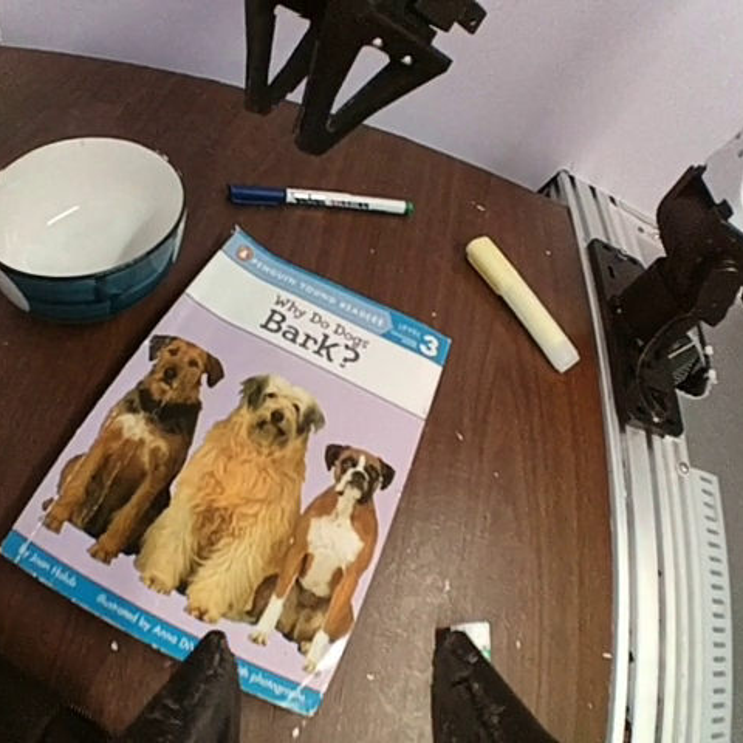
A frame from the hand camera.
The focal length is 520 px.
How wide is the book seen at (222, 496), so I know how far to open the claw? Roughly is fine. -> 6 in.
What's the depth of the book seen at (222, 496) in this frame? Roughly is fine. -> 9 in.
